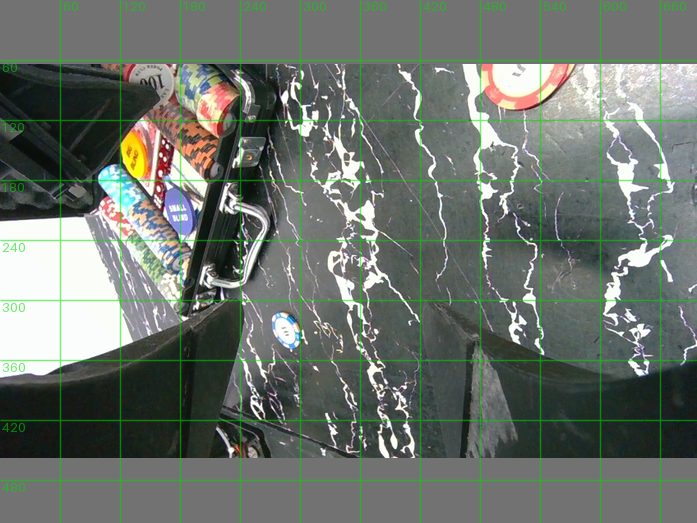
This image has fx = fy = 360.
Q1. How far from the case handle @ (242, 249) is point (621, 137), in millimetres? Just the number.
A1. 318

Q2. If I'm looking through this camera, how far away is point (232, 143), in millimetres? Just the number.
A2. 277

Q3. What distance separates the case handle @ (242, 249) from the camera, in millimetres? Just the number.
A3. 371

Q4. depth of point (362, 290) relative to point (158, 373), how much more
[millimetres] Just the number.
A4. 204

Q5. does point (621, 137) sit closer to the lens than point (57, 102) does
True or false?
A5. true

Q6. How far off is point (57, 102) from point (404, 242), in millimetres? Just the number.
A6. 236

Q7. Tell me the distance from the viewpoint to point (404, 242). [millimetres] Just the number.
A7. 250

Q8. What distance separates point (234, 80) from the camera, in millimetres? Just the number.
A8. 253

